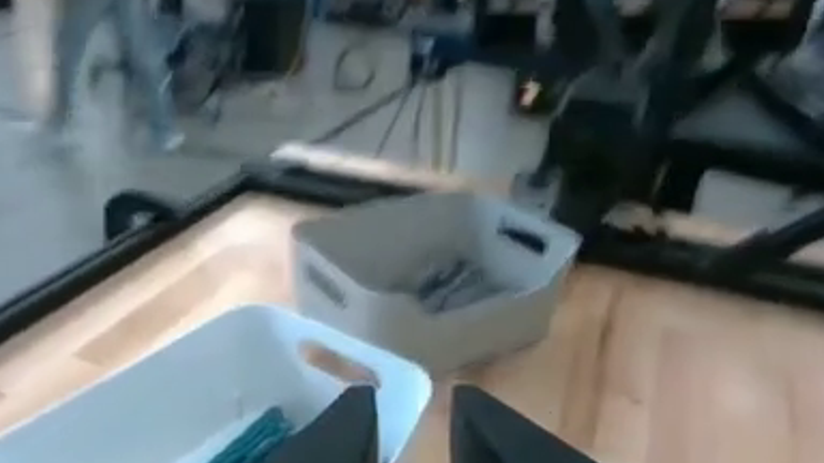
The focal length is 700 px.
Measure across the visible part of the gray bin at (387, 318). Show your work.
True size ≈ 20.6 cm
Edge pixels: (313, 219), (548, 324)
Size in pixels = √((548 - 313)² + (324 - 219)²) = 257 px
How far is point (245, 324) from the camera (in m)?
0.428
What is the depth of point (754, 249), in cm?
65.5
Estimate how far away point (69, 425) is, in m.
0.342
